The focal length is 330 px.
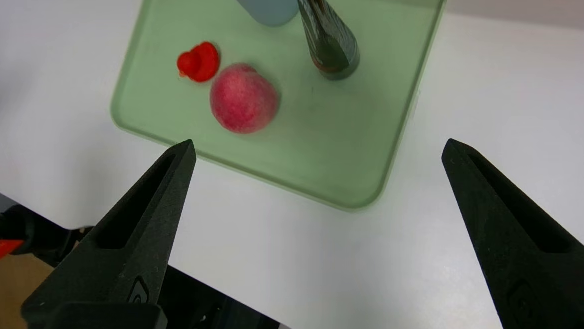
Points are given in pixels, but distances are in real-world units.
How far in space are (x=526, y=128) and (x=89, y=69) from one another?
1.846ft

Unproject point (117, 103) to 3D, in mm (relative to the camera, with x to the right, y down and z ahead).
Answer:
(-247, -86, 455)

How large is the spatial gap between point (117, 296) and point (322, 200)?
0.30 meters

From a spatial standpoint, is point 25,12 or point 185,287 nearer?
point 185,287

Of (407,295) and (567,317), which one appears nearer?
(567,317)

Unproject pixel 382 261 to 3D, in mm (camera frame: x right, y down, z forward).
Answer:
(92, 98, 330)

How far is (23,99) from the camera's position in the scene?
0.52m

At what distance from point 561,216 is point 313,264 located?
0.23m

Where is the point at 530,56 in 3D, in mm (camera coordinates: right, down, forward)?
(227, -102, 306)

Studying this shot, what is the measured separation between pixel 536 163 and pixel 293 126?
23.9 cm

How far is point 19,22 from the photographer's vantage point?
21.24 inches

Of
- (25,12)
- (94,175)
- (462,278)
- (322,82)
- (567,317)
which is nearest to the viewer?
(567,317)

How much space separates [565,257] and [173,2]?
495mm

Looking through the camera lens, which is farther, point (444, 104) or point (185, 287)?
point (185, 287)

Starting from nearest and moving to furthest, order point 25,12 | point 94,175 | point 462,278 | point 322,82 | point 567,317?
point 567,317, point 462,278, point 322,82, point 94,175, point 25,12

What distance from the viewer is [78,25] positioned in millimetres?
495

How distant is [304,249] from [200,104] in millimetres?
221

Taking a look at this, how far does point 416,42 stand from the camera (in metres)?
0.34

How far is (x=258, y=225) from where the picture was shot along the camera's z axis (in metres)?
0.38

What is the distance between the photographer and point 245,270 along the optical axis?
37.6 centimetres

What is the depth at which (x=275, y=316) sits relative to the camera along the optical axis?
0.36 meters

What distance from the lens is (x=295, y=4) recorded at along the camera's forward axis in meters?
0.36

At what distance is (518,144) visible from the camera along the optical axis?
0.30 metres
